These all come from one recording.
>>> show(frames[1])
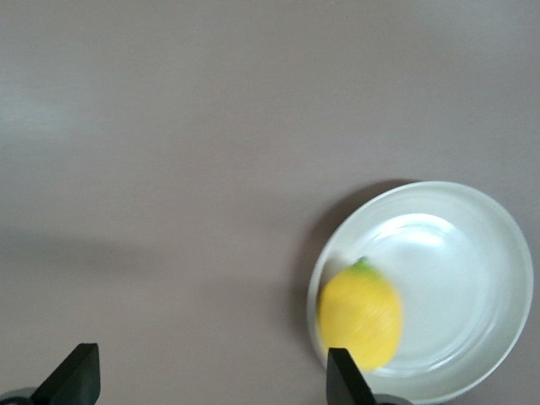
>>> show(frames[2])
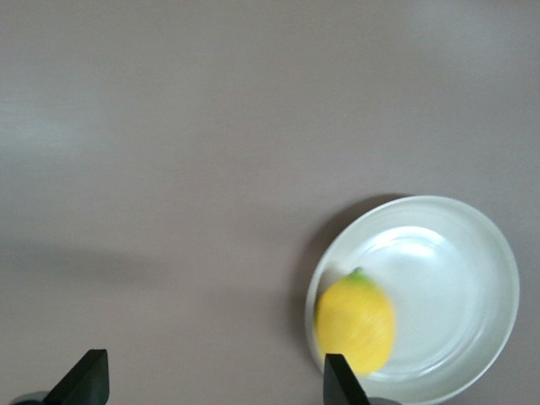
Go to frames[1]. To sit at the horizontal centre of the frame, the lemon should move left.
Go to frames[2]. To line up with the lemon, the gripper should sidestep right.
